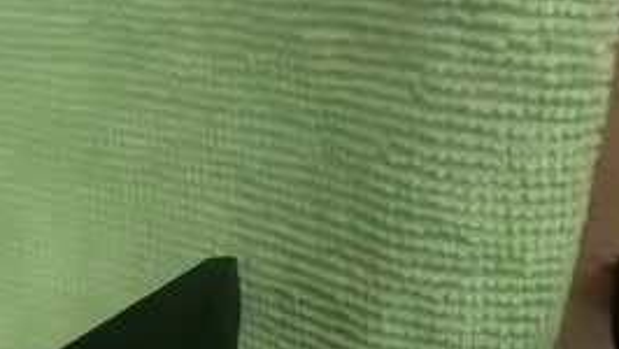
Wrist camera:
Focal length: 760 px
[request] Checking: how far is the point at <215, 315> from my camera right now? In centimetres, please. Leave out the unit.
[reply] 9.3
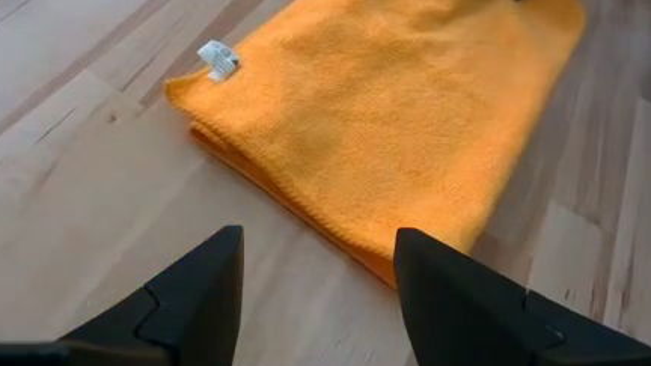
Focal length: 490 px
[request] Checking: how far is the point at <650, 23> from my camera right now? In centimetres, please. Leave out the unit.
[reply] 44.1
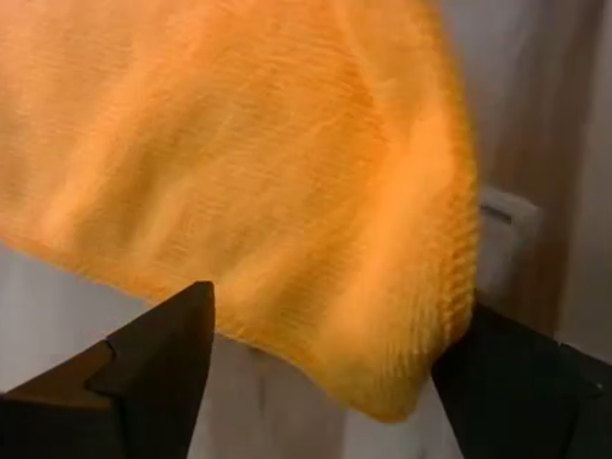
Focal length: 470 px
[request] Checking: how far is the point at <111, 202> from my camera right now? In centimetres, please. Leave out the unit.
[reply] 12.3
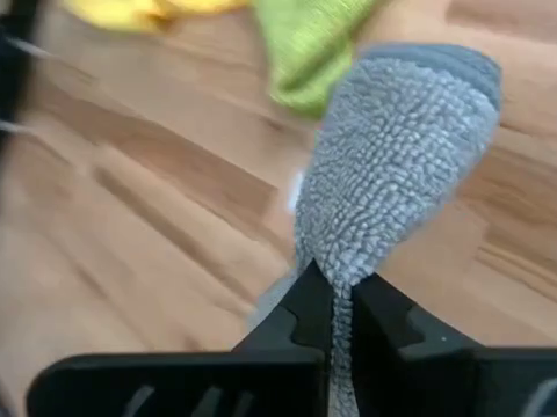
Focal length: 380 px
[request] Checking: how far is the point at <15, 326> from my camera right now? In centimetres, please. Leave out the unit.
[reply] 48.5
